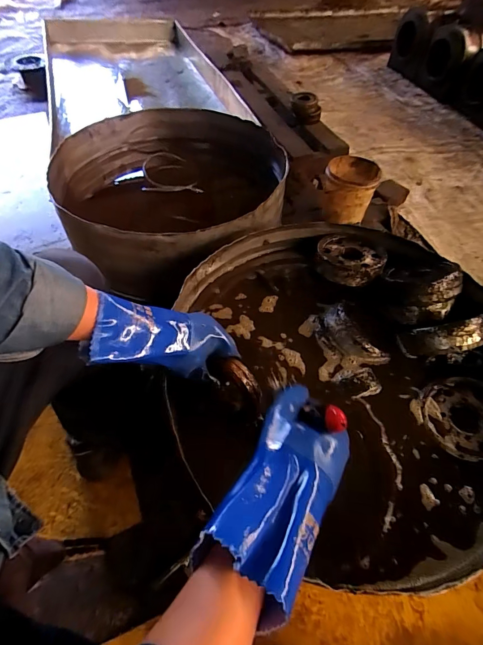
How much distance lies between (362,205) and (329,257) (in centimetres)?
46.6

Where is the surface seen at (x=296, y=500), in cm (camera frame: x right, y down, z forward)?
(4.3, 13.8, 27.3)

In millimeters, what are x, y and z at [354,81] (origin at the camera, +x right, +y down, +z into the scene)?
(490, -1042, 1520)

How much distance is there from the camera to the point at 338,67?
1.592 metres

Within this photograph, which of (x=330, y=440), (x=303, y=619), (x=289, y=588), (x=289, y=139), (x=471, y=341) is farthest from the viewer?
(x=289, y=139)

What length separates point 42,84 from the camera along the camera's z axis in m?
1.597

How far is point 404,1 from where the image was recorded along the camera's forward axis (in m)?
2.004

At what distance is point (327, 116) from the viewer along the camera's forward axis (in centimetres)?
140.9

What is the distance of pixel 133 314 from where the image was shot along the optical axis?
40.5 centimetres

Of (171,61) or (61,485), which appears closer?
(61,485)

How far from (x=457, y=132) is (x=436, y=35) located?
38.0cm

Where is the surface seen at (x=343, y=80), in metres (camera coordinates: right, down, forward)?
(0.449, -1.066, 1.545)

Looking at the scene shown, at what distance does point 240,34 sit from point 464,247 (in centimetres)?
162.5

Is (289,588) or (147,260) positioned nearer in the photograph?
(289,588)

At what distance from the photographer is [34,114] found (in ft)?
4.793

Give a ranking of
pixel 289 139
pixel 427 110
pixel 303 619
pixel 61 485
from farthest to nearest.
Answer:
pixel 427 110 → pixel 289 139 → pixel 61 485 → pixel 303 619

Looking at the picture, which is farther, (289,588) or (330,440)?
(330,440)

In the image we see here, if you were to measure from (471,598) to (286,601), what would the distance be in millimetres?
585

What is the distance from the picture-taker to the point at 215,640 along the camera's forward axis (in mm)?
214

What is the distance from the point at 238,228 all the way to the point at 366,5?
194.0 centimetres

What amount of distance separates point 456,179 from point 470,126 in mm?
296

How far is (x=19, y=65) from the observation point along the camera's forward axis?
1622 millimetres

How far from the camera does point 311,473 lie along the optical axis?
292 mm
